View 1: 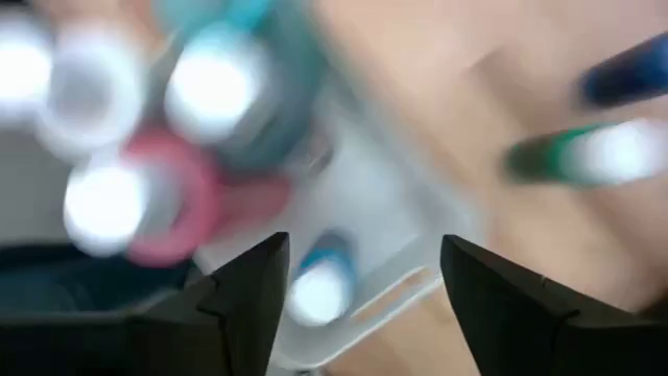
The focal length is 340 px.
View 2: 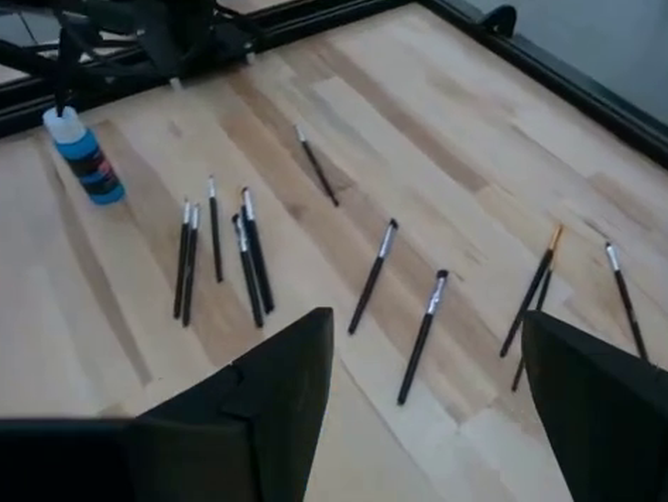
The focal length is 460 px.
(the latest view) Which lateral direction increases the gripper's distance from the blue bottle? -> Right.
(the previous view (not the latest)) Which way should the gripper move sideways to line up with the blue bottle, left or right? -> Right.
